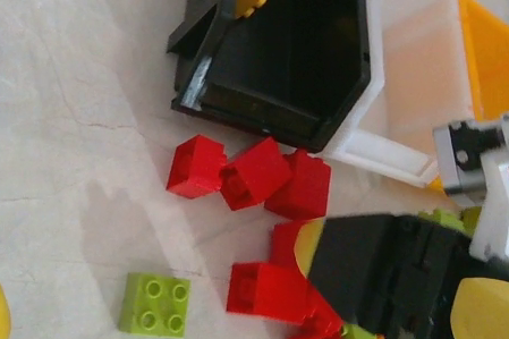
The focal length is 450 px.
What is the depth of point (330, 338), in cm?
29.4
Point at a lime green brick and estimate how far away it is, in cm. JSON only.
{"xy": [155, 298], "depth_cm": 24.3}
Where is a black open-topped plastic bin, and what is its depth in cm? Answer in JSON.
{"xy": [283, 71], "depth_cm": 36.7}
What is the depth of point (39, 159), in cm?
25.0
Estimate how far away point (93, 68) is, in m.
0.282
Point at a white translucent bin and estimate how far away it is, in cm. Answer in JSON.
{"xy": [417, 91], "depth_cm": 40.4}
